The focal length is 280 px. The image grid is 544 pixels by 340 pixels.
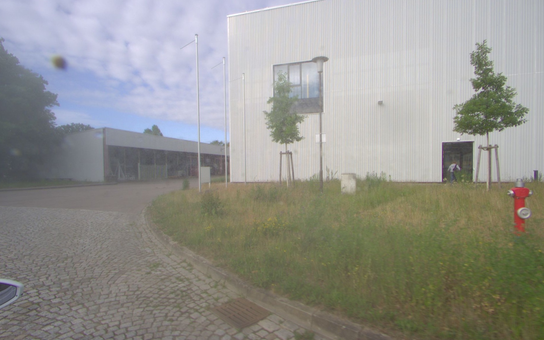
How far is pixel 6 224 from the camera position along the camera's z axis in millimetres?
7415

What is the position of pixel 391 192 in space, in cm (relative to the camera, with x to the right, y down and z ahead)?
(489, 90, 1146)

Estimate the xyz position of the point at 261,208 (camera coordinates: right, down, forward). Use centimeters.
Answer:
(-35, 116, 878)

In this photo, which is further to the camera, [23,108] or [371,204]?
[23,108]

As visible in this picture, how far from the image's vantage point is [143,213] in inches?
382

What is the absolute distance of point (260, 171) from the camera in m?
24.5

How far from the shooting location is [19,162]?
3229cm

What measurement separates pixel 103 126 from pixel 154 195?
18.9 metres

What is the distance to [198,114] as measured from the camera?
48.5 ft

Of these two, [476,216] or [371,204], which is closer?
[476,216]

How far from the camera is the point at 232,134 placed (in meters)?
25.3

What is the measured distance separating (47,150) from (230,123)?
2029 cm

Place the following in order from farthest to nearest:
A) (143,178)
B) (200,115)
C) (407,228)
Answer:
(143,178) → (200,115) → (407,228)

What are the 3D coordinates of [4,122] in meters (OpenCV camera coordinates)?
(-20.35, -3.49, 21.34)

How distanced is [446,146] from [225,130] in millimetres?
18557

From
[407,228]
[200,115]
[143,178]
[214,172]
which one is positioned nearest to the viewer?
[407,228]

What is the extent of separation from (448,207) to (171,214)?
7728 millimetres

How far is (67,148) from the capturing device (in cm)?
3119

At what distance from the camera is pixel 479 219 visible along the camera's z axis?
674 centimetres

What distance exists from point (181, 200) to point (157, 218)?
3302 mm

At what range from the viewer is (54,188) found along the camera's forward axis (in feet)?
67.6

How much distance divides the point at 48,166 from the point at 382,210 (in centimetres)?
3758

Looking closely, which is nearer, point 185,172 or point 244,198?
point 244,198
